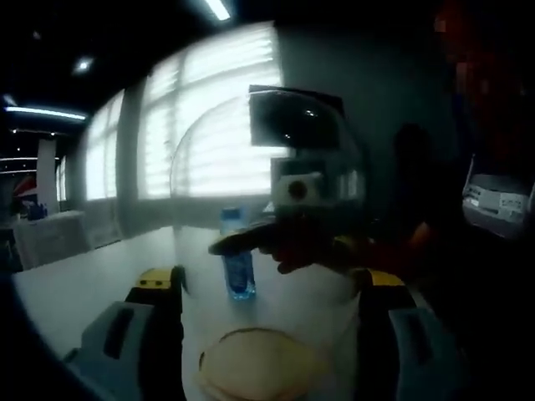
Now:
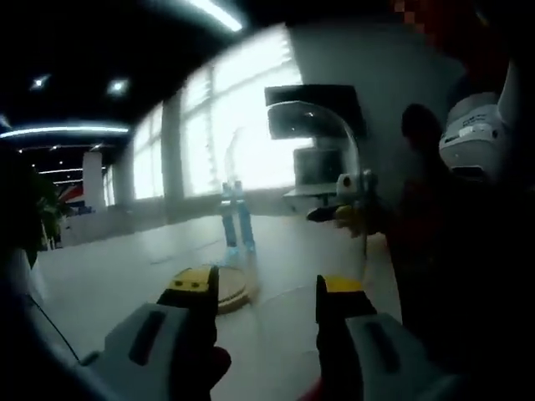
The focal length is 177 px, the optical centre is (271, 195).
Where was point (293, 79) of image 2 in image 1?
[272, 80]
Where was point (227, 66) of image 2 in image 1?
[201, 57]
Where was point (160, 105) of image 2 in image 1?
[121, 93]
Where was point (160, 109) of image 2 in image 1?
[121, 97]
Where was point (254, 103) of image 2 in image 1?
[225, 100]
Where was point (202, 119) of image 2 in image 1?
[164, 113]
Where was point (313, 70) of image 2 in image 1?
[296, 74]
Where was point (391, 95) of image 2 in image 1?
[374, 111]
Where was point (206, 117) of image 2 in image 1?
[169, 110]
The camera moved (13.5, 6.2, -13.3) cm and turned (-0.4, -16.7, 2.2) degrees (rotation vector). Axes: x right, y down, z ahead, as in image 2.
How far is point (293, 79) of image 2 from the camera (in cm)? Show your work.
In image 1: (272, 80)
Lens distortion: too large to triangulate
Depth ≈ 131.9 cm
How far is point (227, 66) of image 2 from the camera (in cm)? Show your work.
In image 1: (201, 57)
Lens distortion: too large to triangulate
Depth ≈ 165.7 cm
